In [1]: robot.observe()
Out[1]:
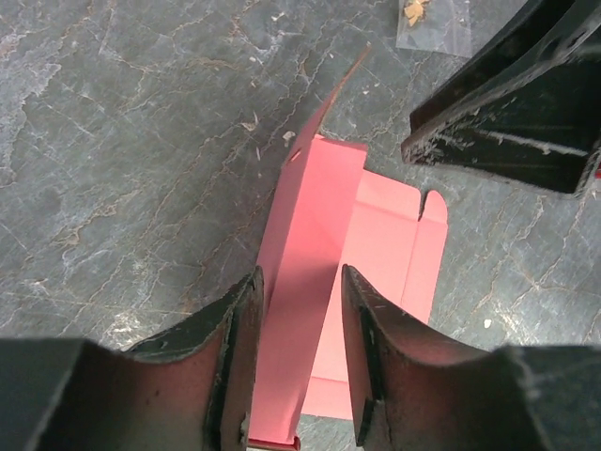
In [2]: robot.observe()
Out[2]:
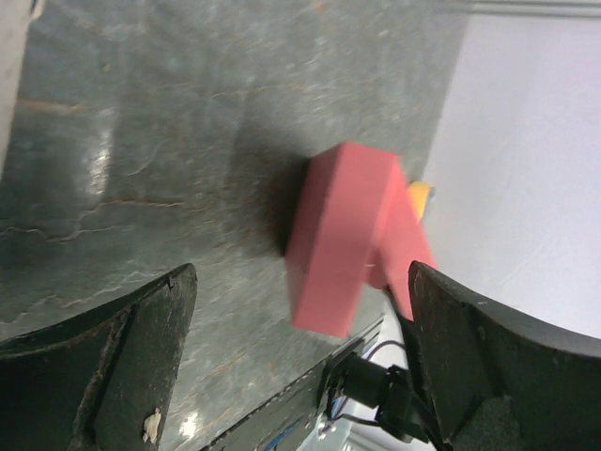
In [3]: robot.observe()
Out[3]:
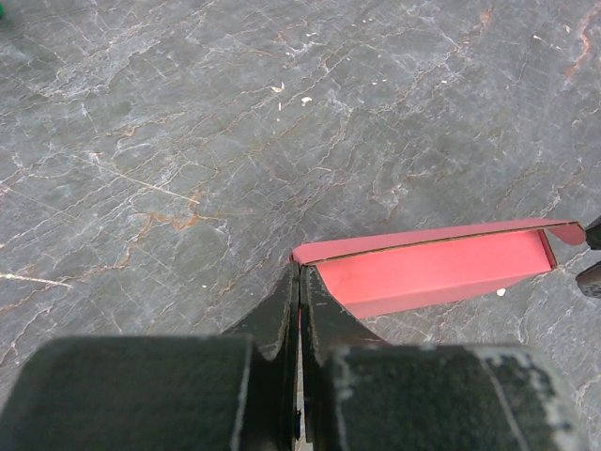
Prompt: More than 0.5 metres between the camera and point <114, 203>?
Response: No.

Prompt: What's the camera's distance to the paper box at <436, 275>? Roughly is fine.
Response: 0.17 metres.

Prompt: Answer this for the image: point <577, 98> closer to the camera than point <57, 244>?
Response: No.

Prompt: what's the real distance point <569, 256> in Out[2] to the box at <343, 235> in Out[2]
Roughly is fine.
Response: 0.76 metres.

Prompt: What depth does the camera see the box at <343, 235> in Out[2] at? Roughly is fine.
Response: 0.15 metres.

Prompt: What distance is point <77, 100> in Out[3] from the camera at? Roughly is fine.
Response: 0.26 metres.

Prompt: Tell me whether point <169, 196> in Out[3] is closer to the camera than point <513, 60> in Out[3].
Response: Yes.

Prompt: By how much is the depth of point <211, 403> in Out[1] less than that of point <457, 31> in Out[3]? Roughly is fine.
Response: 0.29 metres.

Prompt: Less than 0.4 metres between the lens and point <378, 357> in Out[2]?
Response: No.

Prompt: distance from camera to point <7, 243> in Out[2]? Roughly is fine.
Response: 0.11 metres.

